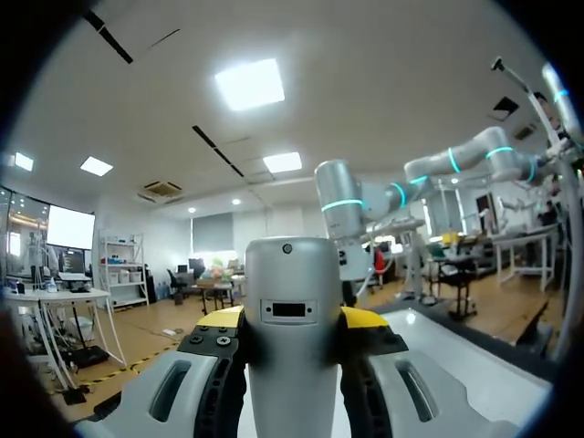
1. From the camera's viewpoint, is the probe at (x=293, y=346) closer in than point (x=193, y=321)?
Yes
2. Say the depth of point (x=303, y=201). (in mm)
I'd estimate 5194 millimeters.
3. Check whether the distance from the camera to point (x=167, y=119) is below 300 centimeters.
Yes
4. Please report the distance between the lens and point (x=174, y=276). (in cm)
449.5 centimeters, roughly.
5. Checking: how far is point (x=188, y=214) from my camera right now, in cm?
It's about 505.4 centimeters away.
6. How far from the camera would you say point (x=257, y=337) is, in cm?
Somewhere near 7.8 centimeters.
